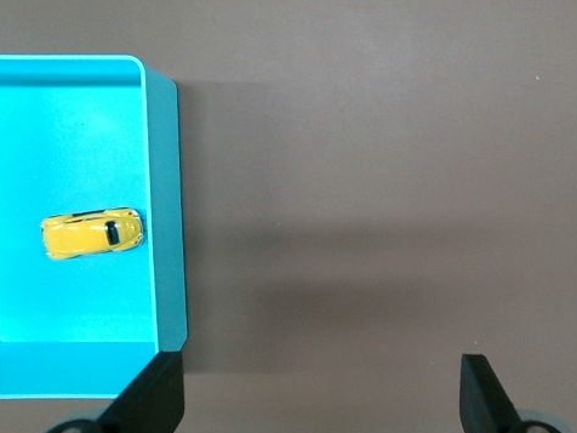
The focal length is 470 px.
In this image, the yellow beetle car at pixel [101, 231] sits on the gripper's left.
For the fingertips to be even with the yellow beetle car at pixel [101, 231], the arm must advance 0.320m.
